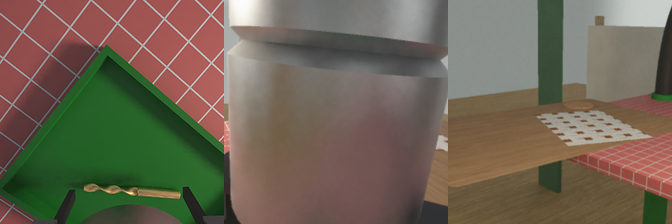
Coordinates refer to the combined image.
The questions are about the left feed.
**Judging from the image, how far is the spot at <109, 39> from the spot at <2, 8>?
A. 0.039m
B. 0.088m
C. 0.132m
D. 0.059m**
B.

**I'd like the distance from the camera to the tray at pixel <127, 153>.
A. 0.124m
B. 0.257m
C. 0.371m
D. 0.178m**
D.

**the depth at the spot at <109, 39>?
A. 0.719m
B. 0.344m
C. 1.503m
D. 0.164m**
D.

